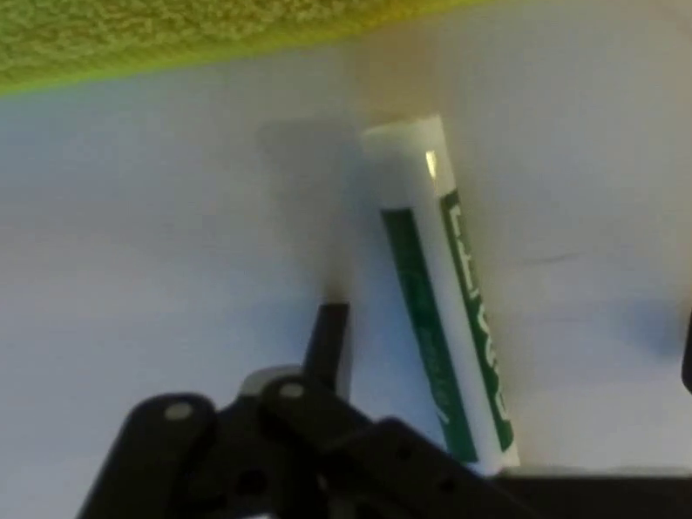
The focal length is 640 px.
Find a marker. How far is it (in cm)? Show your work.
Position in the image: (403, 145)
Endpoints: (406, 307), (480, 289)
Apparent span = √((480 - 406)² + (307 - 289)²) = 76 px
Physical span ≈ 1.8 cm
Distance = focal length × physical span / apparent span = 640 × 1.8 / 76 = 15.2 cm
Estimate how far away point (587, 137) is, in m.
0.15
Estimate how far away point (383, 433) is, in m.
0.10
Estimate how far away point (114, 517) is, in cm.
8.4
